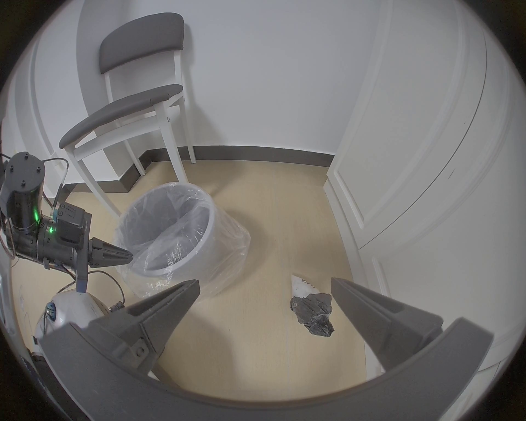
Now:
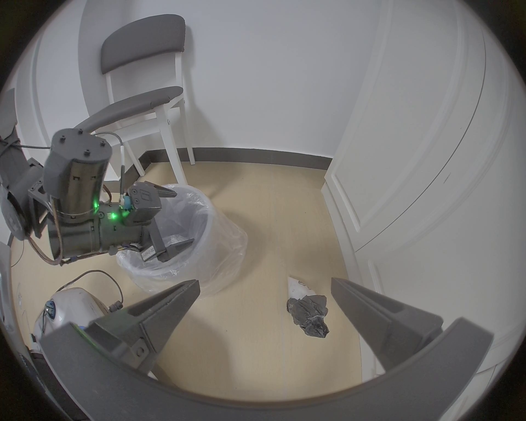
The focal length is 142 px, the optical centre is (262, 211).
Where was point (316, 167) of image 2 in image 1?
[317, 164]
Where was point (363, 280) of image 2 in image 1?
[367, 278]
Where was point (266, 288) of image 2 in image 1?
[269, 287]
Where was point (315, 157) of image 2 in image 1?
[317, 154]
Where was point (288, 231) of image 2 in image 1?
[291, 229]
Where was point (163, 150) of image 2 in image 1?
[164, 149]
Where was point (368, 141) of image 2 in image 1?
[371, 137]
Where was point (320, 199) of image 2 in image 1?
[323, 197]
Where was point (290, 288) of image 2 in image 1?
[294, 286]
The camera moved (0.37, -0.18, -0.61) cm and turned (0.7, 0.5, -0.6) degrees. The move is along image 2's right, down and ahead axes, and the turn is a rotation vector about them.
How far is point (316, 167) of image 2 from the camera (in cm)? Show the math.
Match in image 1: (317, 164)
Lens distortion: small
Corrected for the turn = (317, 164) rotated by (-0.7, -0.5, 0.6) degrees = (316, 167)
Disparity in x = 316 − 316 = 0 px, too small to triangulate
Depth ≈ 86.6 cm
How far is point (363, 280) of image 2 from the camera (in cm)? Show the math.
Match in image 1: (367, 278)
Lens distortion: too large to triangulate
Depth ≈ 35.9 cm
